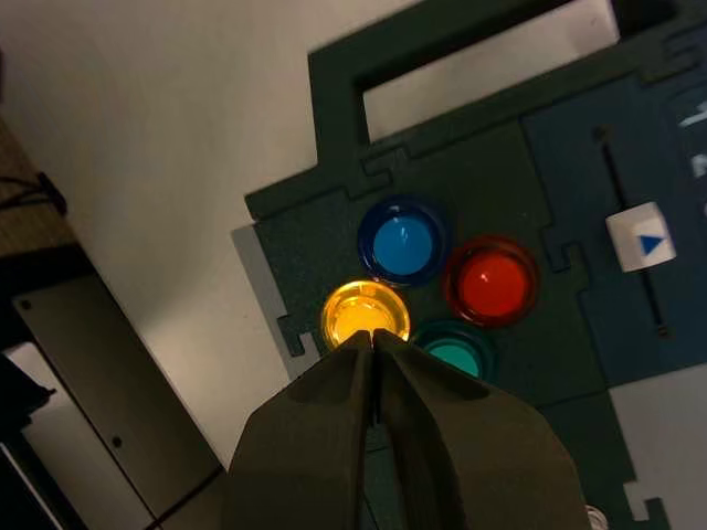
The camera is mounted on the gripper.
> The spot at pixel (253, 159) is how far from the camera? Give it in inches.
10.6
> How far would I have to move to get from the spot at pixel (700, 256) to the small round glowing yellow button seen at (365, 313) in a straight line? Give it in inches.
4.5
> How far from the spot at pixel (7, 57) is the spot at pixel (210, 50)? Give it in inches.
5.4
> Which is farther away in this picture, the spot at pixel (210, 50) or the spot at pixel (700, 256)?
spot at pixel (210, 50)
> Give me the range from the camera to the small round glowing yellow button seen at (365, 313). Give it in inches.
6.9
